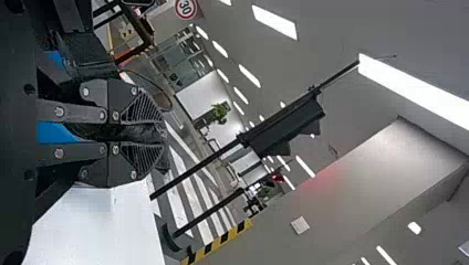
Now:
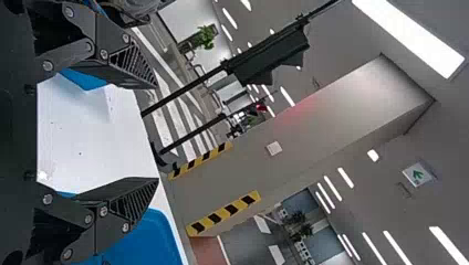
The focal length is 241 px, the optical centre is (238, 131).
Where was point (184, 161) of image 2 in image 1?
[200, 244]
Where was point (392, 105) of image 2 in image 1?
[426, 169]
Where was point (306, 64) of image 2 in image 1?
[322, 132]
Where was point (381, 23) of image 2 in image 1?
[392, 88]
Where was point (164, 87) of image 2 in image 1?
[179, 164]
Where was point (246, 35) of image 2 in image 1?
[257, 109]
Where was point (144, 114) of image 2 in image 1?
[158, 193]
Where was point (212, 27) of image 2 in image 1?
[225, 104]
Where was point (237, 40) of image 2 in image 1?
[248, 114]
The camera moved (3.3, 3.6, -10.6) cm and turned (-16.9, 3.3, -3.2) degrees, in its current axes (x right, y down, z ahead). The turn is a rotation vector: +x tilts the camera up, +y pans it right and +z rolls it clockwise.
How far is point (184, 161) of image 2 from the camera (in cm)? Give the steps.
In image 1: (200, 244)
Lens distortion: small
Without the rotation = (200, 244) rotated by (16.9, -3.3, 3.2) degrees = (185, 164)
Shift in y = 164 - 161 = 3 px, too small to triangulate
Estimated depth ≈ 349.1 cm
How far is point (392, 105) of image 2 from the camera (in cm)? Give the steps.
In image 1: (426, 169)
Lens distortion: small
Without the rotation = (426, 169) rotated by (16.9, -3.3, 3.2) degrees = (403, 107)
Shift in x = 403 - 392 = 11 px
Pixels from centre = 403 - 238 = 165 px
Depth = (focal length * move right - pixels from centre * move ahead) / shift = (241 * 3.3 - 165 * (-10.6)) / 11 = (795.3 - (-1749)) / 11 = 2544.3 / 11 = 231.3 cm
